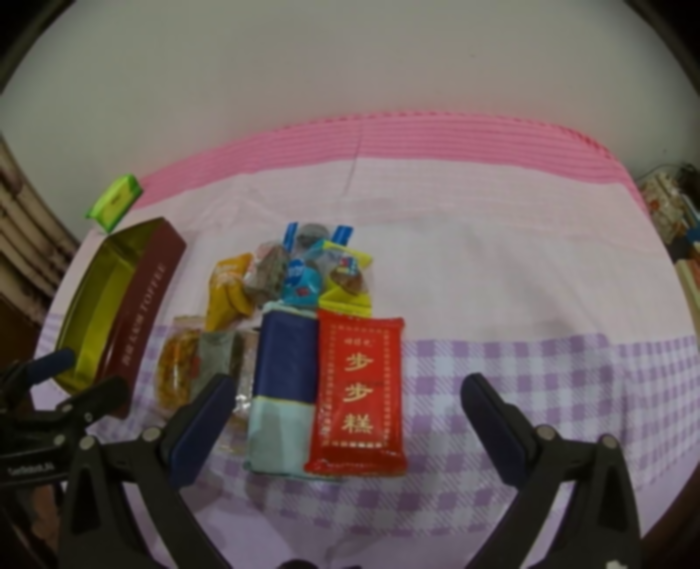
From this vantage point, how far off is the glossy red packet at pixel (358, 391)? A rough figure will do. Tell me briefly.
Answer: Close to 16 cm.
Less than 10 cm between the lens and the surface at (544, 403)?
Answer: no
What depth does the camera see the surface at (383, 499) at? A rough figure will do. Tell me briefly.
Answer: Maybe 14 cm.
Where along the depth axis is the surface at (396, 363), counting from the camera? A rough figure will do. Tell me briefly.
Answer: 17 cm from the camera.
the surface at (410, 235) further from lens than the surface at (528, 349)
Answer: yes
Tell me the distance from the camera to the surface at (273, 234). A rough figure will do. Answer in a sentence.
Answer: It's 27 cm away.
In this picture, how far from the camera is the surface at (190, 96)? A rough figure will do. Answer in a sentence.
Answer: It's 34 cm away.
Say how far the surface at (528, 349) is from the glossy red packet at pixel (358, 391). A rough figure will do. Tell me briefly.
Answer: Around 13 cm, point to point.
